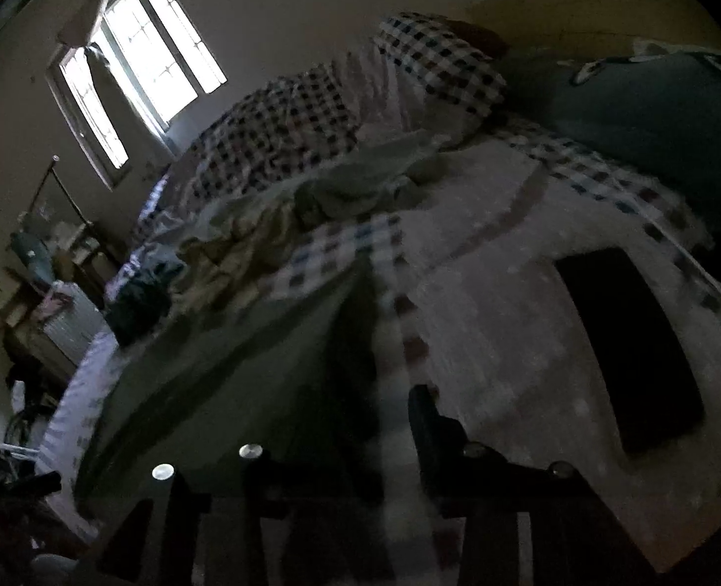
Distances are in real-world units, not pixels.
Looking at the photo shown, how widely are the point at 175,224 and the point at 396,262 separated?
0.867 metres

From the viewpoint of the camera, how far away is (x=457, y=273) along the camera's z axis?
0.842 ft

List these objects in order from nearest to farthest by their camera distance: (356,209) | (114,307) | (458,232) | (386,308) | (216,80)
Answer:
(386,308) → (458,232) → (356,209) → (114,307) → (216,80)

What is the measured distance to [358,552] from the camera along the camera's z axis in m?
0.121

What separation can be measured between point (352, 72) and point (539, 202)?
74.9 centimetres

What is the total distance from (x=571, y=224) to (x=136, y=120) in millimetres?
1649

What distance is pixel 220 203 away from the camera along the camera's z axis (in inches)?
26.63

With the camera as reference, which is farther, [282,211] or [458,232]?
[282,211]

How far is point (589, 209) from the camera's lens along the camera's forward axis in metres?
0.252

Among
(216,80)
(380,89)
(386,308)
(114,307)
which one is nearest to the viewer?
(386,308)

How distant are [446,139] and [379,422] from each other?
58.0 centimetres

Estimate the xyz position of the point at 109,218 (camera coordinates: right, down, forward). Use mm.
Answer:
(-1496, -483, 1316)

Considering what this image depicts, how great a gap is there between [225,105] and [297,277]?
122.3 cm

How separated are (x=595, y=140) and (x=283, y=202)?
1.842ft

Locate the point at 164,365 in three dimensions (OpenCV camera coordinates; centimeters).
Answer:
(-26.2, 9.1, 33.6)

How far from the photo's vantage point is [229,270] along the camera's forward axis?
48.0 centimetres

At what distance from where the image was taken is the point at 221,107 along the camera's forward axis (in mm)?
1110

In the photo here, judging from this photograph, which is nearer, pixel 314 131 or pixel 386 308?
pixel 386 308

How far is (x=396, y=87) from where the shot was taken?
613mm

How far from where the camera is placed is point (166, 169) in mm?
1145

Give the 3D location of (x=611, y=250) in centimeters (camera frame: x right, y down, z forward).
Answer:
(21.1, -4.1, 19.1)

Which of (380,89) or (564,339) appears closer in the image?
(564,339)

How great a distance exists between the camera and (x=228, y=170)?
823 millimetres
